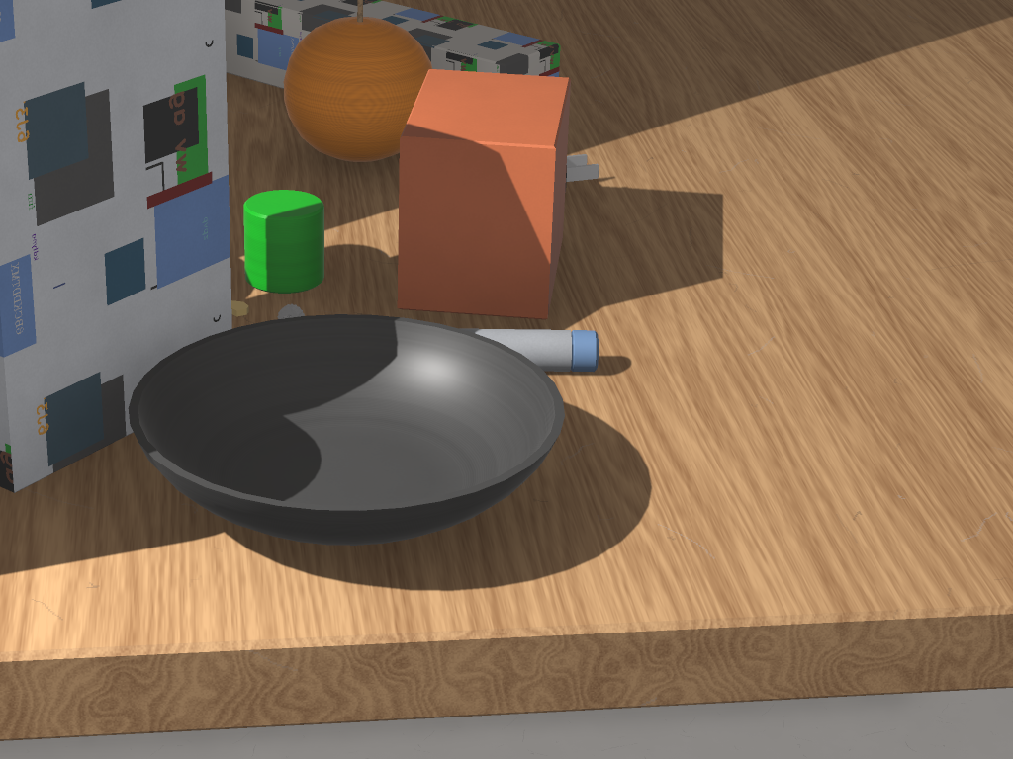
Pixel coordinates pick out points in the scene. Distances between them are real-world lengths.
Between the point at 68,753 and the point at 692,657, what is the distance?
1.154 meters

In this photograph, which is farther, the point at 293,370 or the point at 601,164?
the point at 601,164

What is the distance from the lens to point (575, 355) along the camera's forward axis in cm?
74.9

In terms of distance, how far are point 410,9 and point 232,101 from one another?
9.7 centimetres

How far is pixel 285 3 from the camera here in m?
1.023

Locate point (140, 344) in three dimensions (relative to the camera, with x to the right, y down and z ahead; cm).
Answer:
(-12.1, -1.2, 69.3)

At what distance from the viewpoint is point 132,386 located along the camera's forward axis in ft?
2.280

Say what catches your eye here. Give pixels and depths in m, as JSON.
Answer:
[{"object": "bowl", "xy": [346, 426], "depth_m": 0.704}, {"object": "cylinder", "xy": [284, 241], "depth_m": 0.801}]

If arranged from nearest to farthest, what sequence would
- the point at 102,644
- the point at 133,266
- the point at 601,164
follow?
the point at 102,644 → the point at 133,266 → the point at 601,164

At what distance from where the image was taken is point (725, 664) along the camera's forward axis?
61.7 centimetres

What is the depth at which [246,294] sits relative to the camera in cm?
80.9

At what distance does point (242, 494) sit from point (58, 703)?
3.06 inches

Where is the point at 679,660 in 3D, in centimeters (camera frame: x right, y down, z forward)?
(5.0, 8.2, 61.4)

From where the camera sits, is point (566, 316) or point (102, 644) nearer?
point (102, 644)

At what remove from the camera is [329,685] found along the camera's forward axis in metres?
0.601

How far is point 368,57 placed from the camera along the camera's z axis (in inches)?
35.75

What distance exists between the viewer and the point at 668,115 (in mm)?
1020

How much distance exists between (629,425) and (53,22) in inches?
9.31
